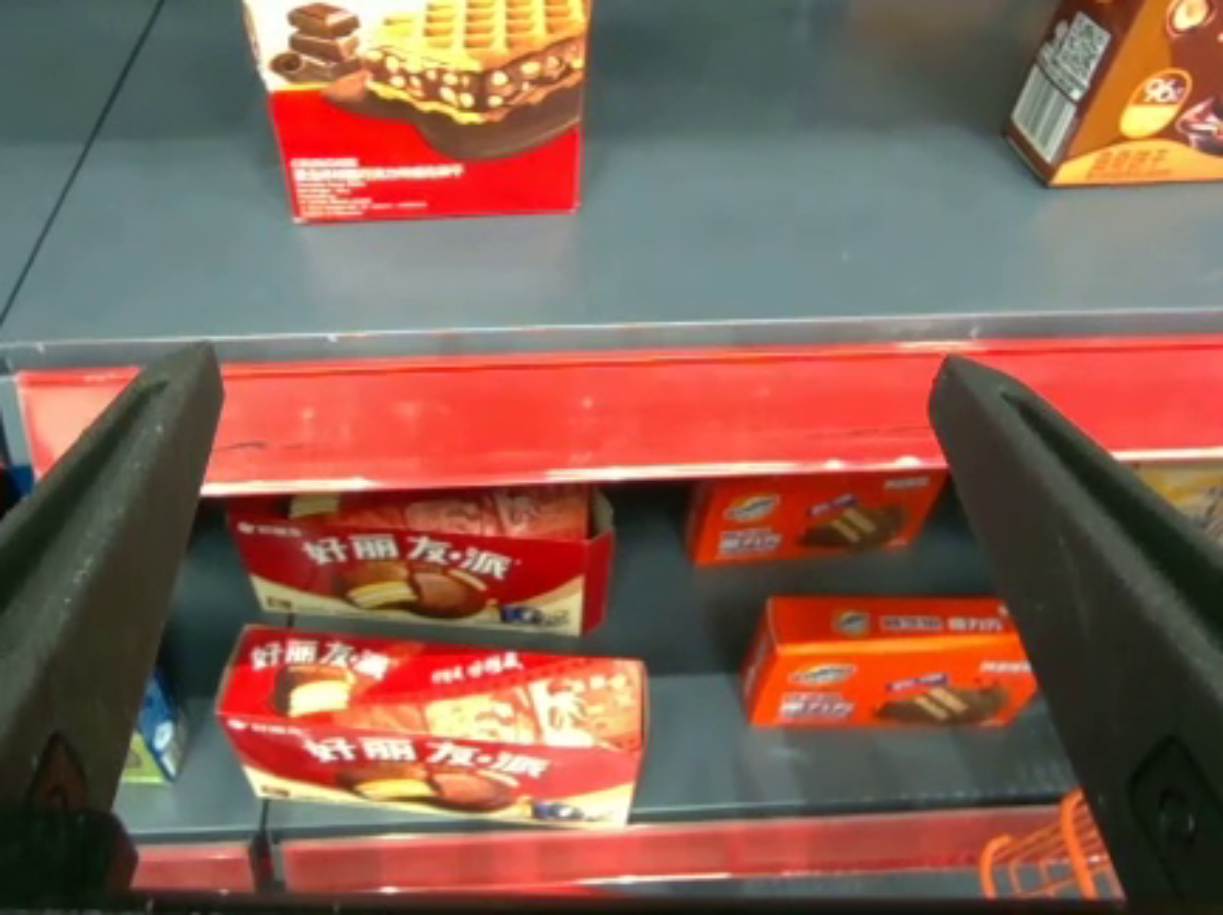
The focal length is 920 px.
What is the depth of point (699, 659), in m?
0.616
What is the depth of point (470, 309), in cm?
26.5
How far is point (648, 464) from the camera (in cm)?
27.3
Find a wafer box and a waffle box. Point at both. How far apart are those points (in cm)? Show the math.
Wafer box: at (902, 662), depth ≈ 54.6 cm
Waffle box: at (405, 727), depth ≈ 48.5 cm
Difference across the image ≈ 28.9 cm
Depth difference = 54.6 - 48.5 = 6.1 cm
Straight-line distance = sqrt(difference across the image^2 + depth difference^2) = sqrt(28.9^2 + 6.1^2) = 29.5 cm
